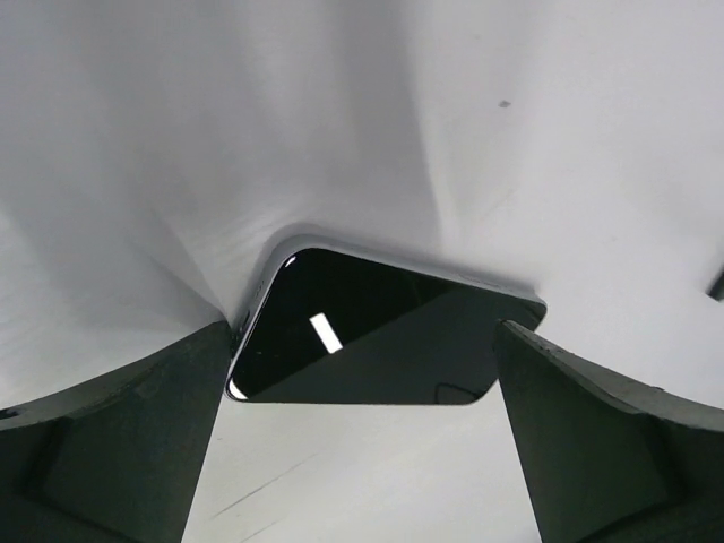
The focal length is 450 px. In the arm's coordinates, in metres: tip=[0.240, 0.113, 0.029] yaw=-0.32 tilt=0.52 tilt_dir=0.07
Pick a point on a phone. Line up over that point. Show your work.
Phone: pixel (373, 328)
Going straight down, the gripper lands at: (341, 303)
Gap right in the image ~ 0.012 m
Gap up in the image ~ -0.018 m
Image right, in the arm's axes = (cos(yaw), sin(yaw)) = (cos(-0.32), sin(-0.32)) = (0.949, -0.315)
Image up, in the arm's axes = (-sin(yaw), cos(yaw)) = (0.315, 0.949)
Move = gap right * image right + gap up * image up = 0.012 * (0.949, -0.315) + (-0.018) * (0.315, 0.949) = (0.006, -0.021) m
Target = tip + move = (0.240, 0.113) + (0.006, -0.021) = (0.246, 0.092) m
Length of the move = sqrt(0.006**2 + (-0.021)**2) = 0.022 m
Lined up to begin with (within 0.02 m)? 0.022 >= 0.02, so no
